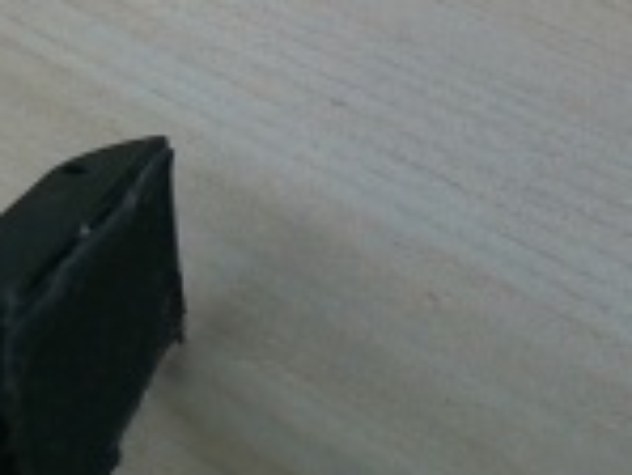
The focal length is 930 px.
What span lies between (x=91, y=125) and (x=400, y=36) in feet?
0.137

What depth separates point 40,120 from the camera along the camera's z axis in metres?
0.124

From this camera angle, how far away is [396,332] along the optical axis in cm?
10.6

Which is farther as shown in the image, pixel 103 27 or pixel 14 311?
pixel 103 27

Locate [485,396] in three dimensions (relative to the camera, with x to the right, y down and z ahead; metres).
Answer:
(0.019, 0.017, 0.102)

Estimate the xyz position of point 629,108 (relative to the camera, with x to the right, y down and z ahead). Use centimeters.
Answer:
(4.0, -1.6, 11.2)

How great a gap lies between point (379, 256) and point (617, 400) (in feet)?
0.103

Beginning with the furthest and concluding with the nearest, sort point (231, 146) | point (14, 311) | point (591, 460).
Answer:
point (231, 146) → point (591, 460) → point (14, 311)

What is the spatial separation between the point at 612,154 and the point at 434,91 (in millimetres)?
24

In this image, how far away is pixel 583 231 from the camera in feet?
0.351

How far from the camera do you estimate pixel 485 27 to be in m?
0.119

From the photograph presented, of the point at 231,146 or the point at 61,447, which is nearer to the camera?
the point at 61,447

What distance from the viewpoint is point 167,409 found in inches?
4.23

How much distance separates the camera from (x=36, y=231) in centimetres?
7.4

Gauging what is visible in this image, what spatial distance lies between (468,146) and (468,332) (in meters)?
0.024

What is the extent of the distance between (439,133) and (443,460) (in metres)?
0.039

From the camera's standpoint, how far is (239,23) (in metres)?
0.126

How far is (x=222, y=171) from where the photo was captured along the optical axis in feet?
0.386

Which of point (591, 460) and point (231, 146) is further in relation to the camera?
point (231, 146)

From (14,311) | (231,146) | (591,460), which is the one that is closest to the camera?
(14,311)

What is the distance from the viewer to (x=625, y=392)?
3.92 inches

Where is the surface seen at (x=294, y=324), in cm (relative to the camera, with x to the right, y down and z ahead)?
(-0.2, 1.0, 10.9)

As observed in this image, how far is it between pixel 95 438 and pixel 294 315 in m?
0.036
